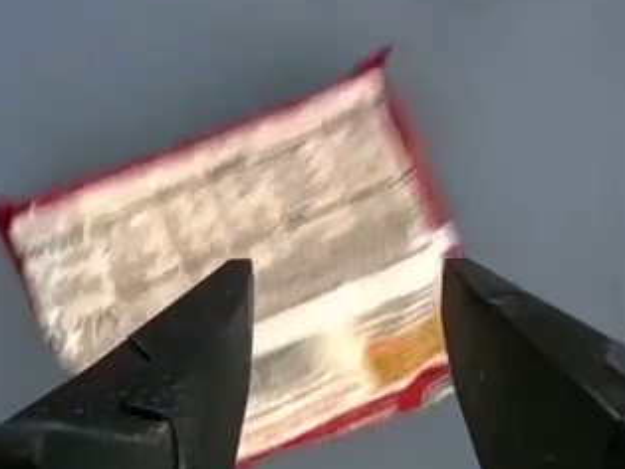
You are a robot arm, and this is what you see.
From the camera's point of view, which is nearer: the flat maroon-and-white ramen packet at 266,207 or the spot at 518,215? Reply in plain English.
Weighing the flat maroon-and-white ramen packet at 266,207 against the spot at 518,215 for camera distance, the nearer is the flat maroon-and-white ramen packet at 266,207.

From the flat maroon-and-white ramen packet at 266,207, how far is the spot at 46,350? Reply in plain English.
A straight line from the flat maroon-and-white ramen packet at 266,207 to the spot at 46,350 would be 8.9cm long.

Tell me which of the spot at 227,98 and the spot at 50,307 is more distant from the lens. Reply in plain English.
Of the spot at 227,98 and the spot at 50,307, the one farther from the camera is the spot at 227,98.

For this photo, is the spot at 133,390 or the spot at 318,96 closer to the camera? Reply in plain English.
From the camera's viewpoint, the closer of the spot at 133,390 and the spot at 318,96 is the spot at 133,390.

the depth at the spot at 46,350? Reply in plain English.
The spot at 46,350 has a depth from the camera of 21.2cm.

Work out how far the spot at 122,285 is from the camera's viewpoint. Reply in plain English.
Looking through the camera, the spot at 122,285 is about 18.6cm away.

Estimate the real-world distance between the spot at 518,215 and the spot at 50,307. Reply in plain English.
The spot at 50,307 lies at a distance from the spot at 518,215 of about 15.7cm.

